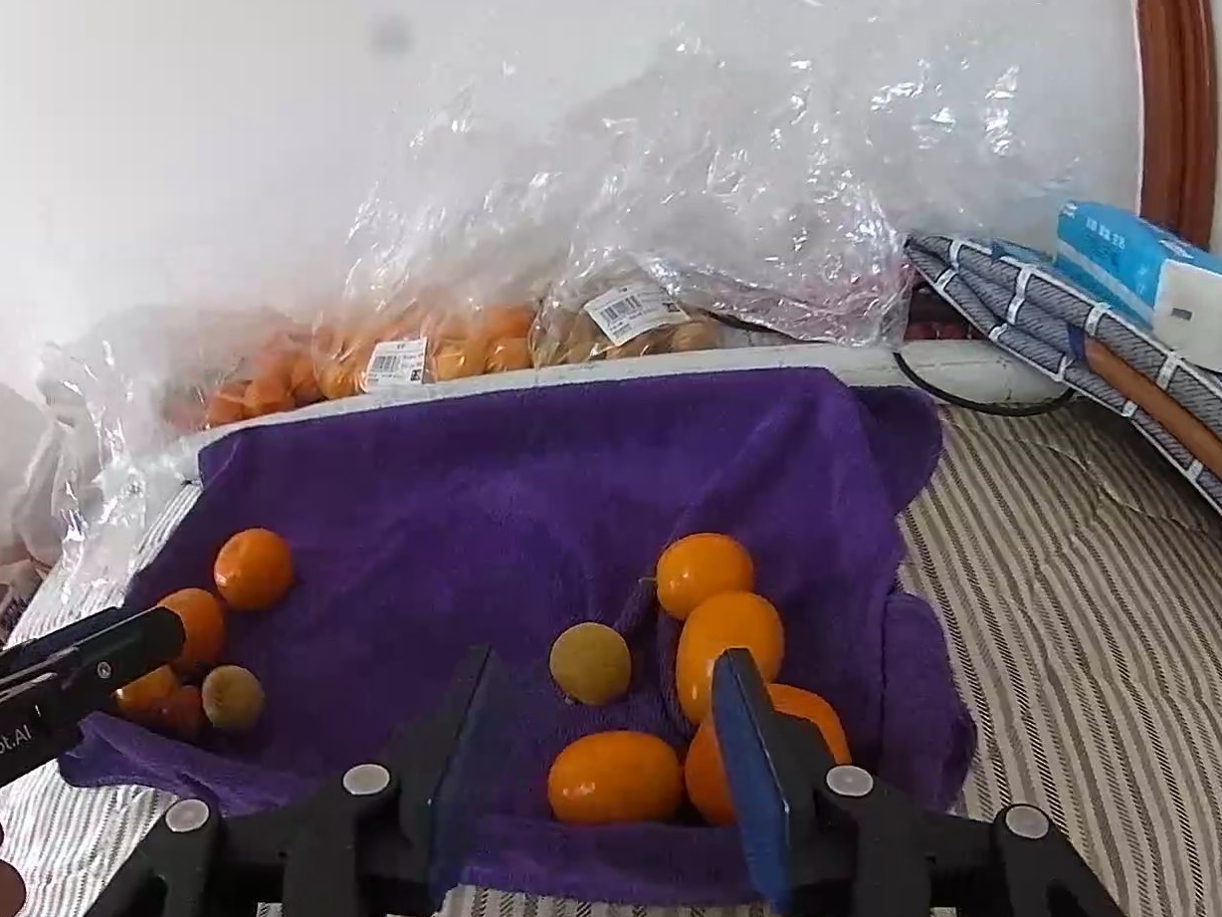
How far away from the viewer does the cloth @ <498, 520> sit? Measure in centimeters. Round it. Looking through the camera, the cloth @ <498, 520> is about 27 cm away.
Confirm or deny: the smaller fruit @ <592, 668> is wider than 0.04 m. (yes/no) no
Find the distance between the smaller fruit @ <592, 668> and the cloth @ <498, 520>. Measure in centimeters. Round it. Measured in 3D, the distance from the smaller fruit @ <592, 668> to the cloth @ <498, 520> is 10 cm.
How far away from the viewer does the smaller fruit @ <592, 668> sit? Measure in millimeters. From where the picture was taken, the smaller fruit @ <592, 668> is about 186 mm away.
